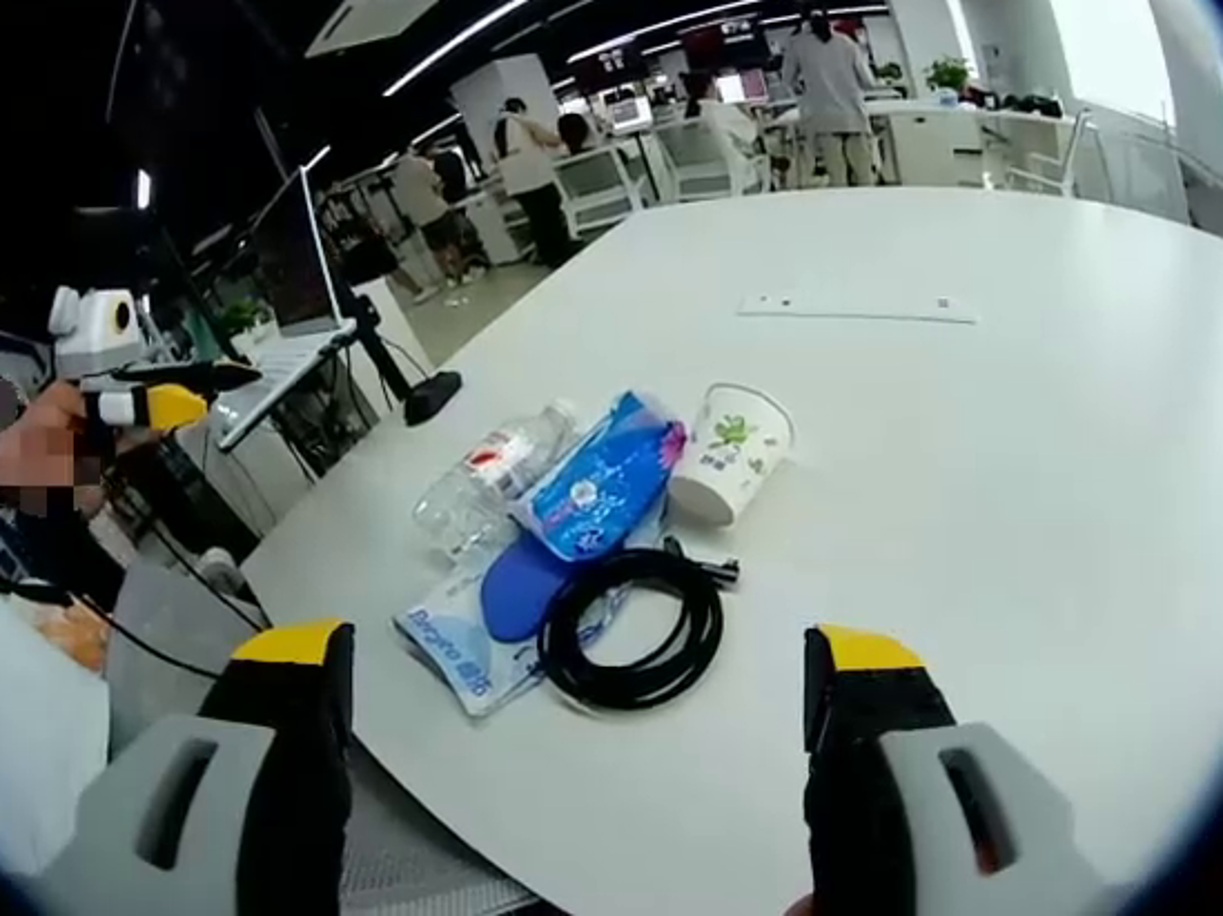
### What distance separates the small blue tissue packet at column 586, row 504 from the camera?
33.5 centimeters.

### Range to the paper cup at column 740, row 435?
29.5 centimeters.

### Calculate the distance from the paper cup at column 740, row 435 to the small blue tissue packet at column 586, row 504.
11.9 centimeters.

